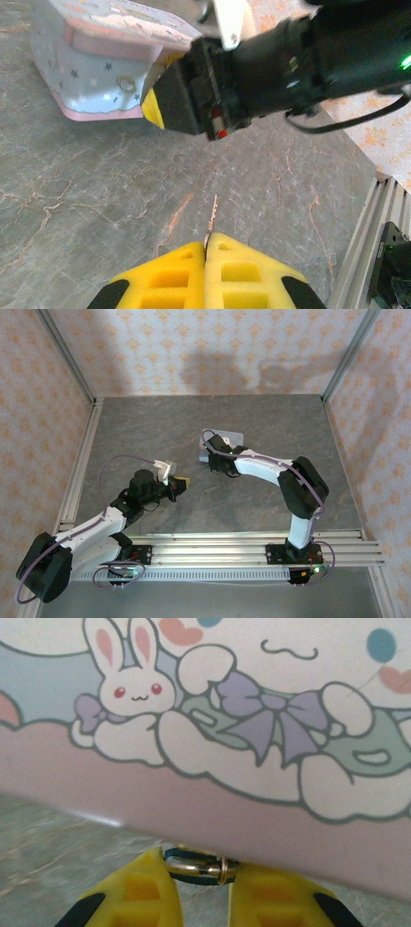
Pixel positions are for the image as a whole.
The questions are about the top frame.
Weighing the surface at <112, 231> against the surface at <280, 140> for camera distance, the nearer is the surface at <112, 231>.
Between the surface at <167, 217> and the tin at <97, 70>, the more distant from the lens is the surface at <167, 217>.
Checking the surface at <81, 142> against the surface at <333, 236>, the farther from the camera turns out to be the surface at <333, 236>.
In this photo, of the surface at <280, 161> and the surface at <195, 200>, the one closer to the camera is the surface at <195, 200>.
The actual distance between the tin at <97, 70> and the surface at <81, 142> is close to 8.1 centimeters.
